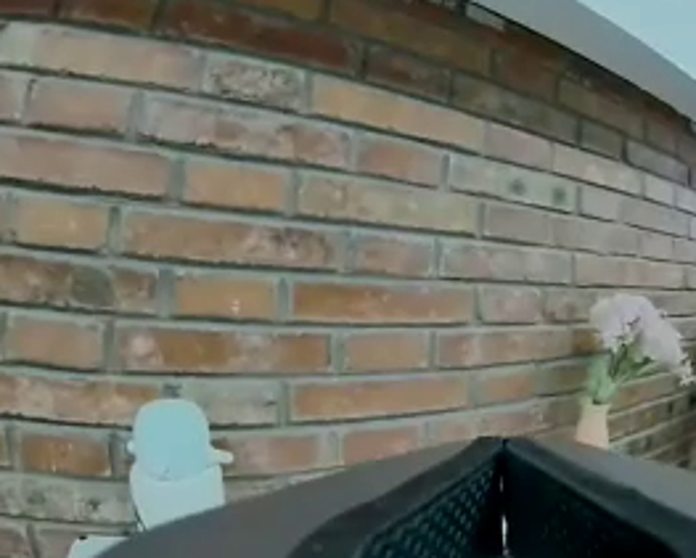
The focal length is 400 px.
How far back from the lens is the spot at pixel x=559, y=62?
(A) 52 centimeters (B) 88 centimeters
(A) 52 centimeters
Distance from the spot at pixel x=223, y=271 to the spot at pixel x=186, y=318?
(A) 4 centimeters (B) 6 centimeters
(B) 6 centimeters
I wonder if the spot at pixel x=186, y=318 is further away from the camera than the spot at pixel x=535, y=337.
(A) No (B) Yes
(A) No
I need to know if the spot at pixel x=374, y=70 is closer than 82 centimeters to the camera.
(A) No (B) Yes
(B) Yes
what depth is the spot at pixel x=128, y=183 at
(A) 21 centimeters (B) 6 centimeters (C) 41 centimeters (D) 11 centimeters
(C) 41 centimeters
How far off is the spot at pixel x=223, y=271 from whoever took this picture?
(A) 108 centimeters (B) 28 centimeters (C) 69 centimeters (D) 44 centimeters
(D) 44 centimeters
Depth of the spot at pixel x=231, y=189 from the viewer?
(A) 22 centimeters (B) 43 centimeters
(B) 43 centimeters
